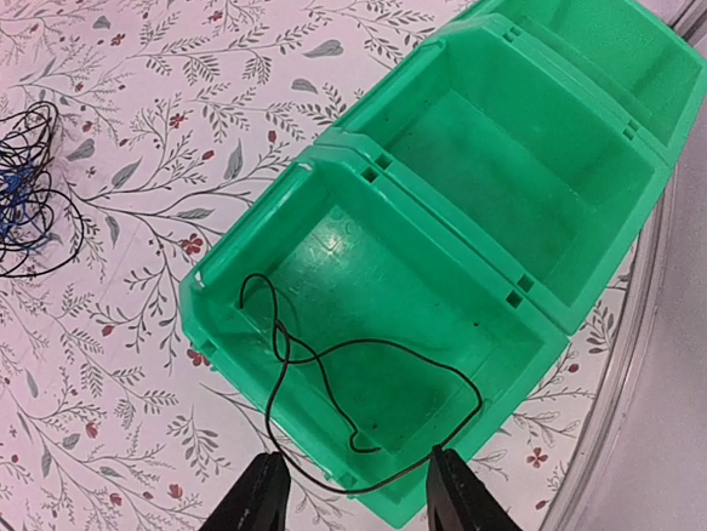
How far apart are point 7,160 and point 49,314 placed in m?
0.176

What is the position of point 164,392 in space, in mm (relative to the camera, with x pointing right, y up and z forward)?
(-130, -88, 257)

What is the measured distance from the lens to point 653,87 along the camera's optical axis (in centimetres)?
24.9

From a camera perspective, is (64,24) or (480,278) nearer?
(480,278)

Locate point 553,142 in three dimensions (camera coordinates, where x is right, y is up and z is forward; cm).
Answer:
(13.2, 8.0, 24.2)

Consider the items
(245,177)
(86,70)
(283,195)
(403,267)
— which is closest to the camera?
(283,195)

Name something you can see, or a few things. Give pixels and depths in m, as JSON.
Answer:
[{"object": "green bin", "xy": [372, 164], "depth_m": 0.193}]

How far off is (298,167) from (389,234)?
0.066 metres

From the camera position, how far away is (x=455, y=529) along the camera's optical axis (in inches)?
2.86

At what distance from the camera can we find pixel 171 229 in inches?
10.94

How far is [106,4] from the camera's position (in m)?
0.333

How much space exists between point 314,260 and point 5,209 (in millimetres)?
305

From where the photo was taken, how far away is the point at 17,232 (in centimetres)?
28.7

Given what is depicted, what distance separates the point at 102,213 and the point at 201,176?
0.298 feet

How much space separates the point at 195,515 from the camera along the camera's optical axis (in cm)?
24.0

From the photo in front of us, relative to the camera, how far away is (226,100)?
11.62 inches

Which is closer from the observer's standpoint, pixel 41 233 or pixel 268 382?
pixel 268 382

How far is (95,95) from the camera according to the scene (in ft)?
1.010
